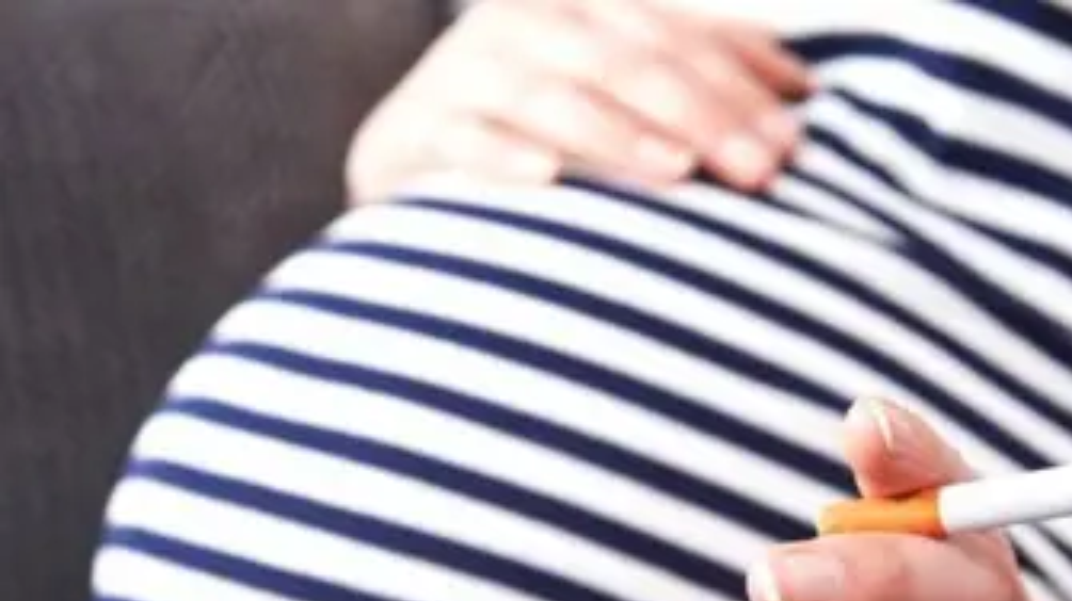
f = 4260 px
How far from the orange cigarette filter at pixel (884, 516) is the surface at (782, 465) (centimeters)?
Just about 22 cm.

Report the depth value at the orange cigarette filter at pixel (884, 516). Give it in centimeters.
67 cm.

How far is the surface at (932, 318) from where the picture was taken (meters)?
Somewhere near 0.91 m.

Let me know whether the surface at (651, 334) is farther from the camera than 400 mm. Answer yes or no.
Yes.

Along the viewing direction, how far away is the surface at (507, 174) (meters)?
It's about 0.99 m away.

